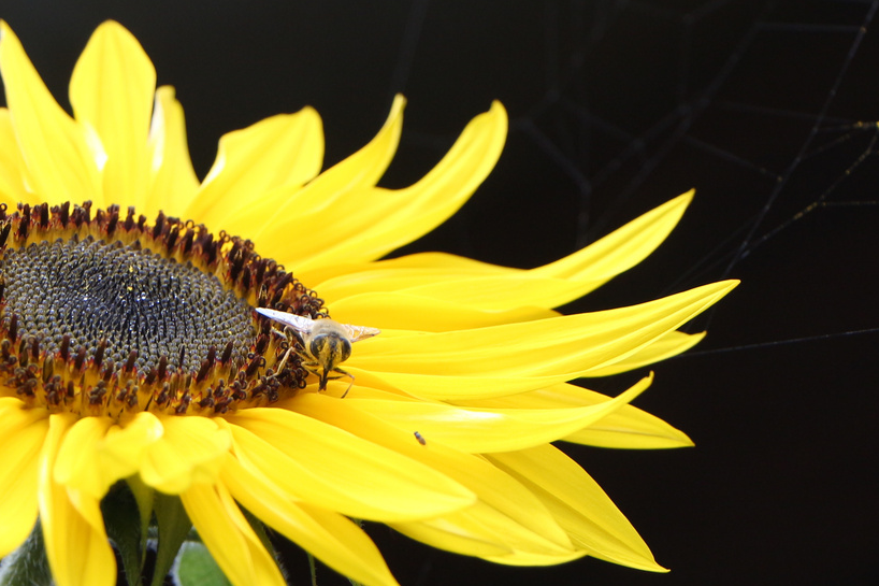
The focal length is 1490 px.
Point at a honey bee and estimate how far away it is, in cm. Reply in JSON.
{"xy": [322, 343], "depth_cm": 17.9}
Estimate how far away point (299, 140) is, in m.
0.23
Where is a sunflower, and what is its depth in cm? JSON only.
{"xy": [87, 328], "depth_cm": 18.9}
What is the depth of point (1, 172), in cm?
21.6
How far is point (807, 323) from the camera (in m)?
0.27
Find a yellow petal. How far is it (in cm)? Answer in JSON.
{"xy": [536, 340], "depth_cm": 18.1}
